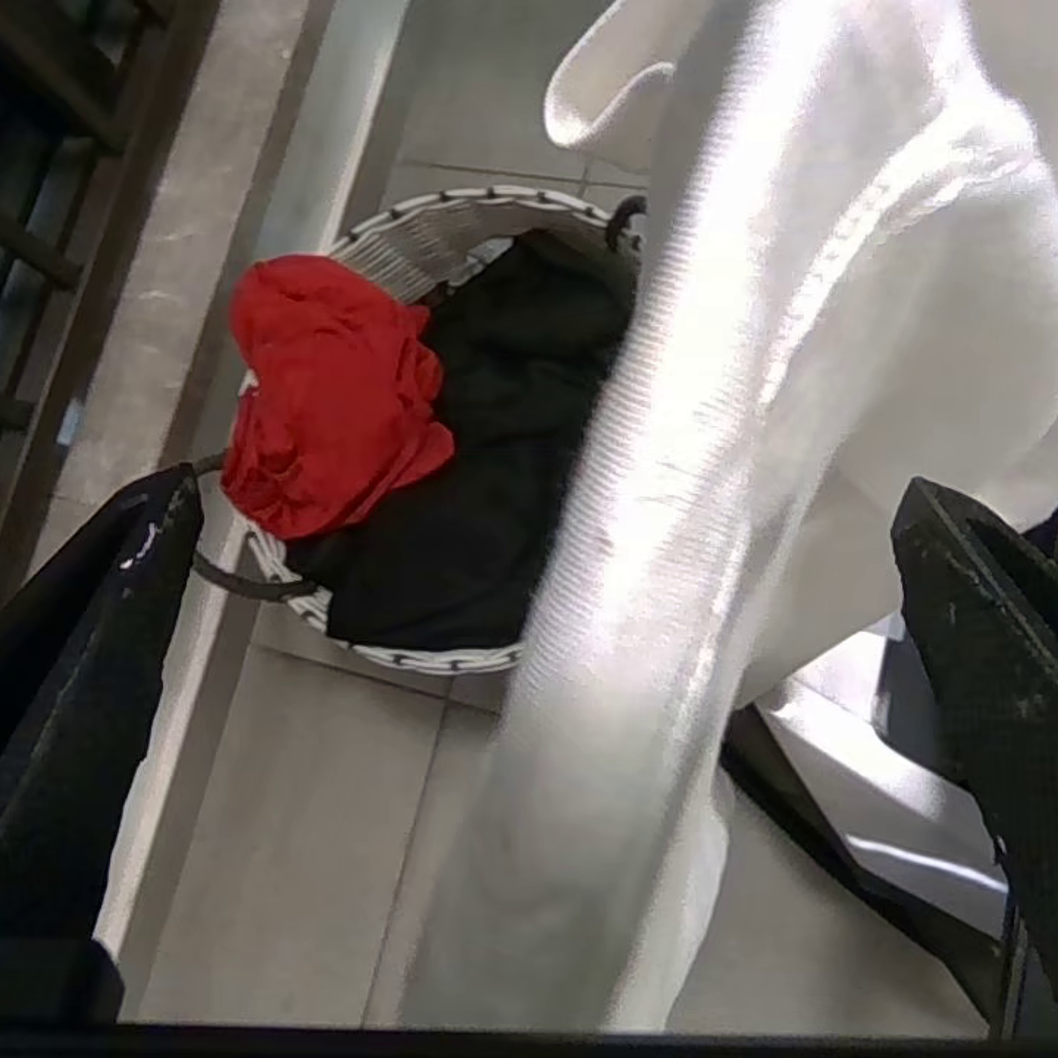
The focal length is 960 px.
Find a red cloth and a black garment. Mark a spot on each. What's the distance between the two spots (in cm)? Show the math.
Red cloth: at (341, 438), depth ~ 65.6 cm
Black garment: at (426, 570), depth ~ 67.3 cm
Offset across the image ~ 10.8 cm
Depth offset = 67.3 - 65.6 = 1.7 cm
Straight-line distance = sqrt(offset across the image**2 + depth offset**2) = sqrt(10.8**2 + 1.7**2) = 10.9 cm
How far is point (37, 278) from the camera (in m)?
0.783
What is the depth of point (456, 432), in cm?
66.6
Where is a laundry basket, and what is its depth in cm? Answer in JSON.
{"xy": [420, 247], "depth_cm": 72.1}
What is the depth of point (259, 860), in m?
1.005
